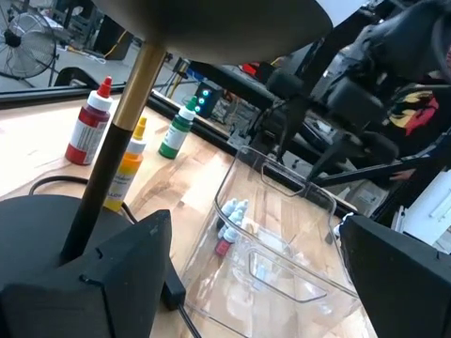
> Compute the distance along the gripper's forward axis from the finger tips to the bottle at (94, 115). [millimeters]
296
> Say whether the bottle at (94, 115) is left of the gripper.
Yes.
